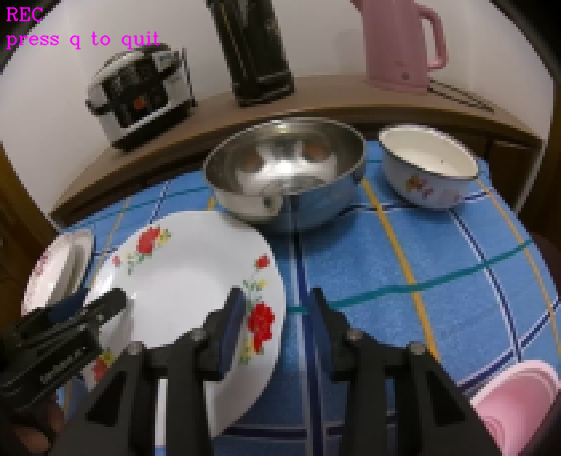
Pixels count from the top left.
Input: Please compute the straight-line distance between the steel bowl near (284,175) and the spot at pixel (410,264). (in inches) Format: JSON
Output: {"answer_in": 5}
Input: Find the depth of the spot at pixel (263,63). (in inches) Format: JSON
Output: {"answer_in": 10}
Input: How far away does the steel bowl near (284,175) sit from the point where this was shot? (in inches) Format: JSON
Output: {"answer_in": 7}
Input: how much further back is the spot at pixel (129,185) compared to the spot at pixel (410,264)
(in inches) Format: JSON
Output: {"answer_in": 7}
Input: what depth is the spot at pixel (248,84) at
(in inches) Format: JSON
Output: {"answer_in": 11}
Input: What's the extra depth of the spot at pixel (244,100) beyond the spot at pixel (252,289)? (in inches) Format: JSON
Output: {"answer_in": 7}
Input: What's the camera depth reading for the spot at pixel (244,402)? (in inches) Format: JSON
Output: {"answer_in": 3}
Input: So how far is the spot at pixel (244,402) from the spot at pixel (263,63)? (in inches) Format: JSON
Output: {"answer_in": 16}
